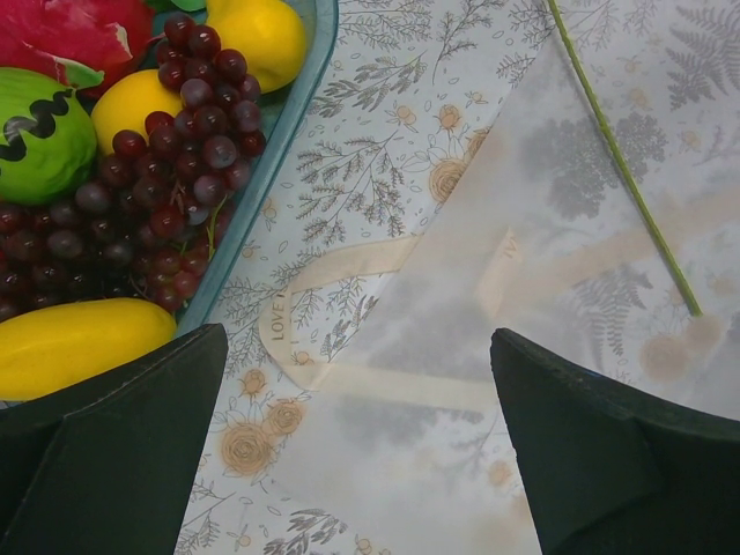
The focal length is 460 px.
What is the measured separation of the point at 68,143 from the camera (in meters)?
0.270

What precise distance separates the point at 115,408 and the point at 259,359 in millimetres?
295

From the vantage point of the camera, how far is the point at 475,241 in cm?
38.0

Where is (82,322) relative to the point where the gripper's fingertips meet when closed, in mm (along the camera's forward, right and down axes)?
(125, -168, 7)

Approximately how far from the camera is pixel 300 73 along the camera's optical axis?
29.1 cm

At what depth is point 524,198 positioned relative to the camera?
15.03 inches

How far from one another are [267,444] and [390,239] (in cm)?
19.7

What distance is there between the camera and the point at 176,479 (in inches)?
4.40

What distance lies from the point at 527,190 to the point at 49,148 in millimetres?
345

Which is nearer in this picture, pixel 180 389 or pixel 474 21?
pixel 180 389

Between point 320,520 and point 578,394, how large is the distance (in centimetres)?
34.5

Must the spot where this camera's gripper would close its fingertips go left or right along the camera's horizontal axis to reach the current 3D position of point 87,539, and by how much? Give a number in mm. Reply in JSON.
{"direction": "left", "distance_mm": 46}

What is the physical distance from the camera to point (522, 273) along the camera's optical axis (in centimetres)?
38.2

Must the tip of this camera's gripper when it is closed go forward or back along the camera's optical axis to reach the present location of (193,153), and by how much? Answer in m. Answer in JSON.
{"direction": "forward", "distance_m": 0.138}

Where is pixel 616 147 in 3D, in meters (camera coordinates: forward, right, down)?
(0.381, 0.217, -0.114)

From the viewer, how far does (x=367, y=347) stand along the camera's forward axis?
37.7 centimetres

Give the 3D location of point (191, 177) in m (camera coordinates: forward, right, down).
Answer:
(0.287, -0.108, -0.066)

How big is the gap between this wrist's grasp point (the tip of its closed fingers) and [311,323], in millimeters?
229

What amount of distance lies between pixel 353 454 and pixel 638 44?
427 mm

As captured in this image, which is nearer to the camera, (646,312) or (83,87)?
(83,87)

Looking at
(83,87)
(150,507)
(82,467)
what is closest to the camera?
(82,467)

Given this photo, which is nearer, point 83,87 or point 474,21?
point 83,87

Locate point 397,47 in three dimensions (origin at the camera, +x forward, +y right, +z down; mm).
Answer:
(377, 30, -196)

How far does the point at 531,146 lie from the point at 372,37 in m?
0.161

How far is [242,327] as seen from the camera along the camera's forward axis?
1.222ft

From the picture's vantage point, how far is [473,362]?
38.0 cm

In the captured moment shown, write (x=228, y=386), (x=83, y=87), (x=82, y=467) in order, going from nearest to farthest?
1. (x=82, y=467)
2. (x=83, y=87)
3. (x=228, y=386)
